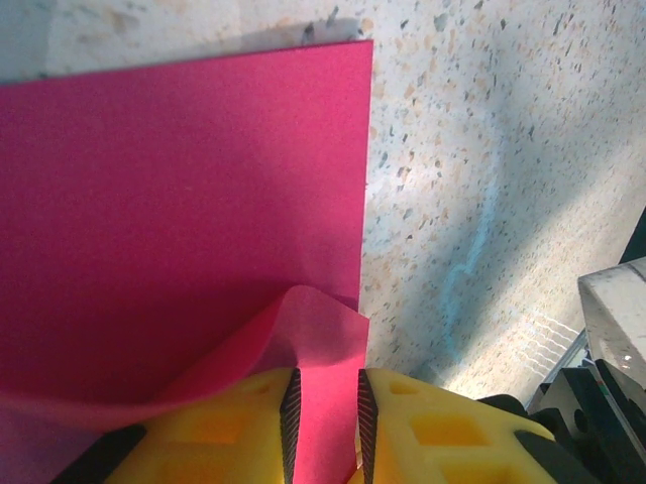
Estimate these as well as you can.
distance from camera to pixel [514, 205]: 15.1 centimetres
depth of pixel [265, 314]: 7.7 centimetres
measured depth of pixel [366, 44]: 6.7 centimetres
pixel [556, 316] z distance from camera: 31.4 centimetres
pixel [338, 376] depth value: 10.3 centimetres
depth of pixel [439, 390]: 7.5 centimetres
